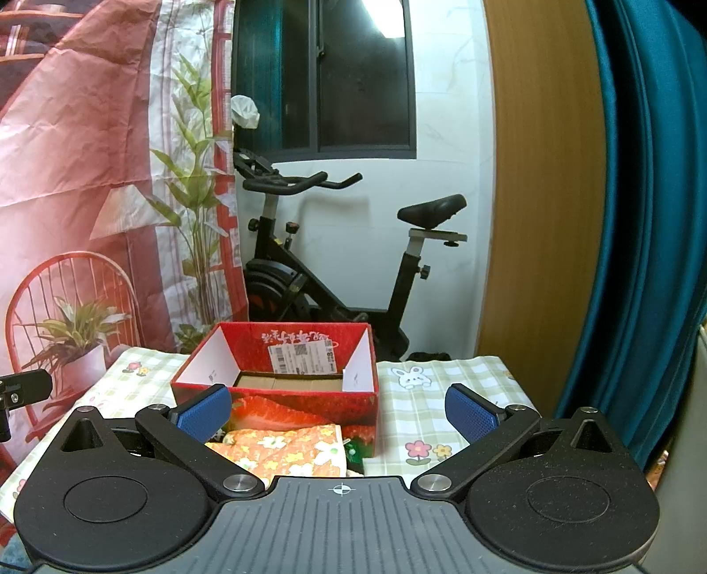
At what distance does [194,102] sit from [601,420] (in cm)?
117.8

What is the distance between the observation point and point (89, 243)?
623 millimetres

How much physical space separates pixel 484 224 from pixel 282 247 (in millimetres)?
799

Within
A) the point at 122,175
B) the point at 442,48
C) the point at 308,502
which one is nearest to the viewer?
the point at 308,502

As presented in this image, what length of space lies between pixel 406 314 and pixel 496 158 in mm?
944

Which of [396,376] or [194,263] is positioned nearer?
[396,376]

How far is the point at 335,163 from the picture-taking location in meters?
1.386

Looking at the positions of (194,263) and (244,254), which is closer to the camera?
(194,263)

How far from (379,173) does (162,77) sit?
0.957 meters

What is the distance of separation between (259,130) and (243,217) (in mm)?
602

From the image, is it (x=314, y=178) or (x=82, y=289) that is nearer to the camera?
(x=82, y=289)

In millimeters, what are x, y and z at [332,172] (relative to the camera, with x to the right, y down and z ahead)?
(-25, -613, 1406)

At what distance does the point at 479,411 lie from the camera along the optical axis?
97 millimetres

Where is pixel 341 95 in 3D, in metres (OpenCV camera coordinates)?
(0.021, -1.048, 1.381)

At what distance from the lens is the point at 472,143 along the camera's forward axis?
1157mm

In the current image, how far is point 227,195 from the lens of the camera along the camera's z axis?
109.9cm

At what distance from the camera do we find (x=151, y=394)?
0.605m

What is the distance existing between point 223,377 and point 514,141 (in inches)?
32.23

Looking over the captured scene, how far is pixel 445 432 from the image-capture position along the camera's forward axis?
20.14 inches

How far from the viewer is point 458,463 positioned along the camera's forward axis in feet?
0.204

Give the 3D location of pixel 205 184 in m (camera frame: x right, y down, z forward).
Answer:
(-0.442, -0.413, 0.991)

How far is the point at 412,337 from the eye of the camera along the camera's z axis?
1539 mm

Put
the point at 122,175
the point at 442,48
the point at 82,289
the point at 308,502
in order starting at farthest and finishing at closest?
the point at 442,48 > the point at 122,175 > the point at 82,289 > the point at 308,502
